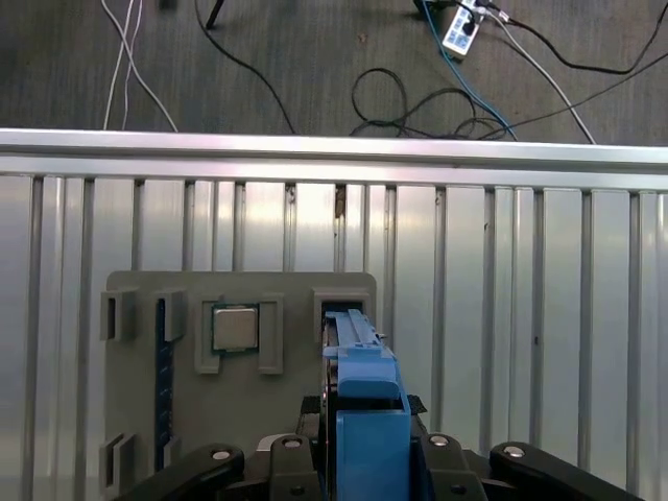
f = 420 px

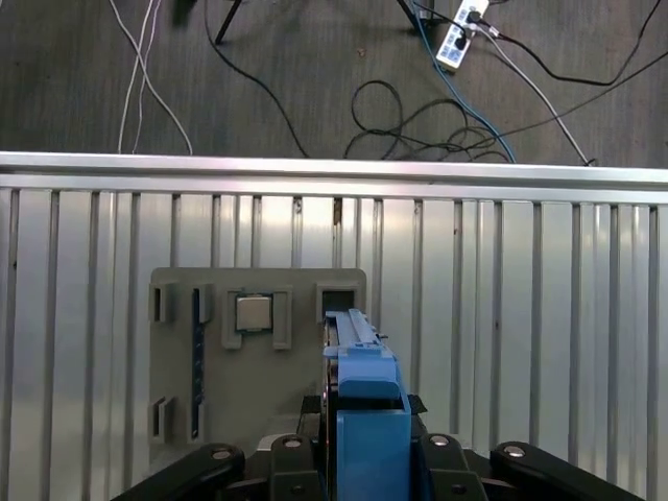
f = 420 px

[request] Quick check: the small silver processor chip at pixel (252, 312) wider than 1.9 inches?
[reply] no
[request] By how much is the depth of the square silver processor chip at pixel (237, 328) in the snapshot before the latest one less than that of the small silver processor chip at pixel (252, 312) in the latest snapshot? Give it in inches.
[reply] 3.2 inches
